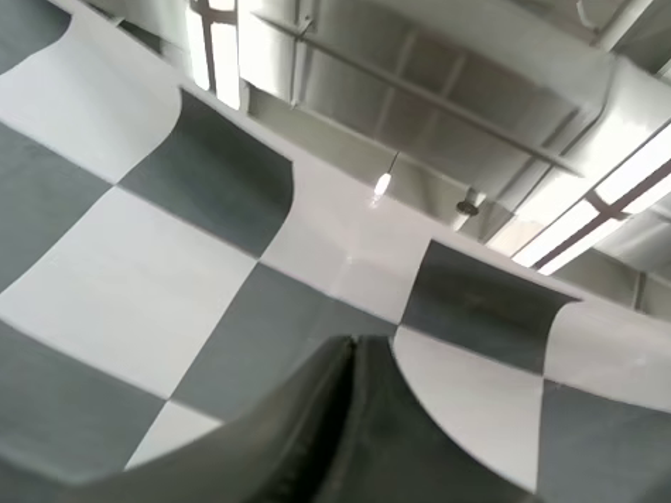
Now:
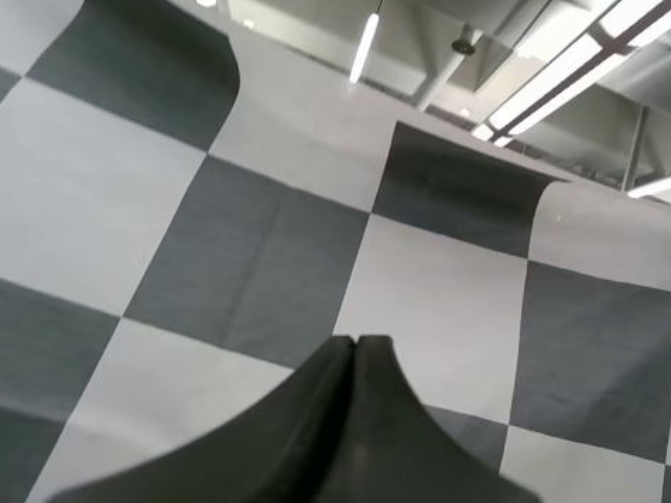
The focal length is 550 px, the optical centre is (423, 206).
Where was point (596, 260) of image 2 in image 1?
[608, 380]
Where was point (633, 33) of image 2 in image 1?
[627, 200]
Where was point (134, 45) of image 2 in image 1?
[209, 166]
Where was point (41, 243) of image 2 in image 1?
[105, 326]
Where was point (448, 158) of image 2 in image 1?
[471, 279]
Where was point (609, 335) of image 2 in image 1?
[624, 454]
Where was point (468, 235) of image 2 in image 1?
[488, 348]
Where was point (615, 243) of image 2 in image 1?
[624, 365]
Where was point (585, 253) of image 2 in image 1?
[597, 373]
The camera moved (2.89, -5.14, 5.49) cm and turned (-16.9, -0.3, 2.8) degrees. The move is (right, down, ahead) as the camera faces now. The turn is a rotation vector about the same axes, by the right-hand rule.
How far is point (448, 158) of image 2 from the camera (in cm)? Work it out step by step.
Same point in image 1: (471, 279)
Lens distortion: small
Corrected for the turn = (471, 279) rotated by (16.9, 0.3, -2.8) degrees = (474, 113)
Shift in y = 113 − 158 = -45 px
Pixels from centre = 113 − 206 = -93 px
Depth = (focal length × move down − pixels from centre × move ahead) ÷ shift = (550 × (-5.14) − (-93) × 5.49) ÷ (-45) = (-2827 − (-510.57)) ÷ (-45) = -2316.43 ÷ (-45) = 51.5 cm
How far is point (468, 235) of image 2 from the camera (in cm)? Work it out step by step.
Same point in image 1: (488, 348)
Lens distortion: small
Corrected for the turn = (488, 348) rotated by (16.9, 0.3, -2.8) degrees = (492, 180)
Shift in y = 180 − 235 = -55 px
Pixels from centre = 180 − 206 = -26 px
Depth = (focal length × move down − pixels from centre × move ahead) ÷ shift = (550 × (-5.14) − (-26) × 5.49) ÷ (-55) = (-2827 − (-142.74)) ÷ (-55) = -2684.26 ÷ (-55) = 48.8 cm
